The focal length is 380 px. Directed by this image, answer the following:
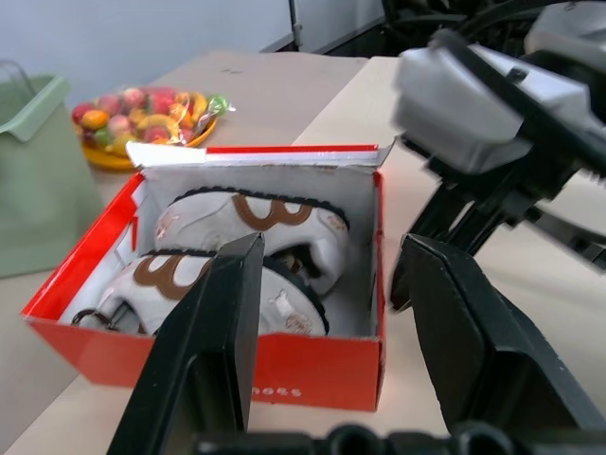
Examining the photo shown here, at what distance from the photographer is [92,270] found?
0.253 metres

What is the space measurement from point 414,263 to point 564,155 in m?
0.077

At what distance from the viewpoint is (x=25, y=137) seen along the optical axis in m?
0.270

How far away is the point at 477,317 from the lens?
0.212 ft

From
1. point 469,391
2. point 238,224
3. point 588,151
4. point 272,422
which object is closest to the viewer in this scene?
point 469,391

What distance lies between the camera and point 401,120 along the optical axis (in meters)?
0.155

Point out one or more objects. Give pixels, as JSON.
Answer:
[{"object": "shoebox", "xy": [317, 370]}]

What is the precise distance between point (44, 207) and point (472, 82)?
321 millimetres

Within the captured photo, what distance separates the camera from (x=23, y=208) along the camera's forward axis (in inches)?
11.56

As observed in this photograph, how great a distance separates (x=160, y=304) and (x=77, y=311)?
0.054m

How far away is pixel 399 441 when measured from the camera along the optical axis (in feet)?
0.173

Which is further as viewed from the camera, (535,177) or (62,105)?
(62,105)

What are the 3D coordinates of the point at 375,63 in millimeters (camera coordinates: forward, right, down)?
(678, 132, -303)

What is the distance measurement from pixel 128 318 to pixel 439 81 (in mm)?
234

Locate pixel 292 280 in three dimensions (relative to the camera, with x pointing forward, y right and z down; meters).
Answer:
(0.233, -0.007, 0.032)

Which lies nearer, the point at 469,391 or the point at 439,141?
the point at 469,391

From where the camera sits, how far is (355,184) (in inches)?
11.43

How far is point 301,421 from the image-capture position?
21.4 centimetres
